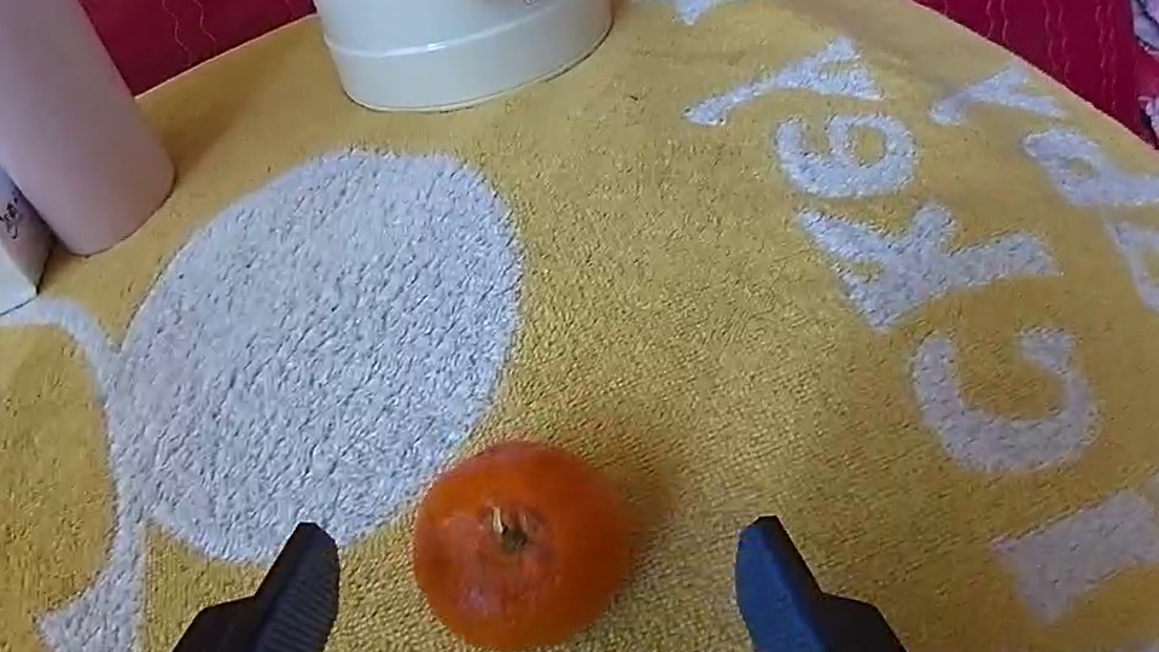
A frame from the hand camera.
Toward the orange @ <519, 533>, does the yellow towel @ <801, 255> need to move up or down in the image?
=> down
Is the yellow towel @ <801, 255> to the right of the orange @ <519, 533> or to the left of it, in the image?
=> right
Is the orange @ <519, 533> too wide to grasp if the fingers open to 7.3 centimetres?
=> No
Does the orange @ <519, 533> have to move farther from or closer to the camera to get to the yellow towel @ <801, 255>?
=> farther
